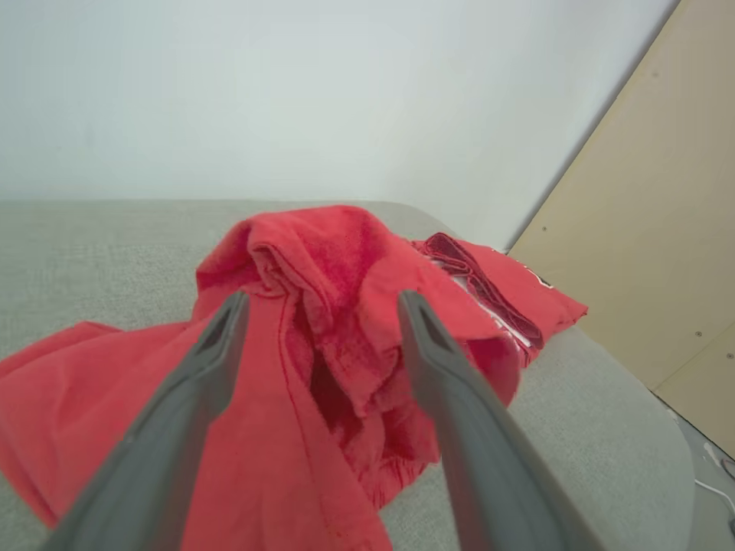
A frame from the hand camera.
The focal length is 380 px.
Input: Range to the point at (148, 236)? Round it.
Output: 28 cm
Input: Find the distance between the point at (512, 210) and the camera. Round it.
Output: 121 cm
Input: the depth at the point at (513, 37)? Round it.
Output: 74 cm
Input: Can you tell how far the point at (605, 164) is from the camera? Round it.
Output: 112 cm
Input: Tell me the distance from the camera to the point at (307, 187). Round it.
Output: 65 cm
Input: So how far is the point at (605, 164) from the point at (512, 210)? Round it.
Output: 27 cm
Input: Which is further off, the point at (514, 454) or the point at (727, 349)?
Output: The point at (727, 349)
